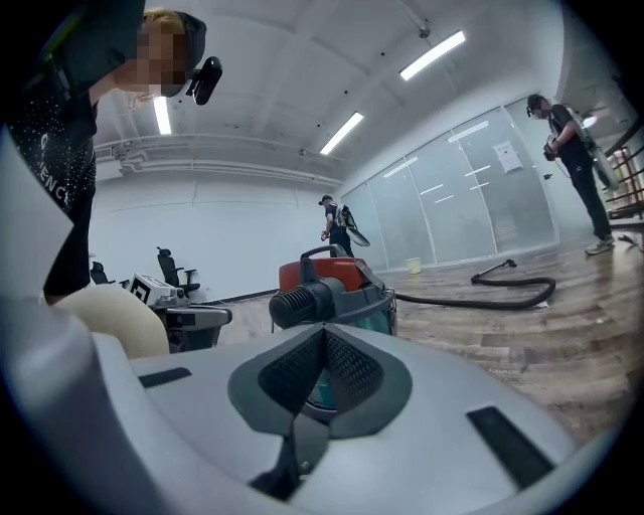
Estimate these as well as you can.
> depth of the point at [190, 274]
2432 mm
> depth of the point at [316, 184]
4492 mm
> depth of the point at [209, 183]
2855 mm
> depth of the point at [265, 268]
3301 mm
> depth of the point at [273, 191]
3698 mm
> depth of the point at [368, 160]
3539 mm
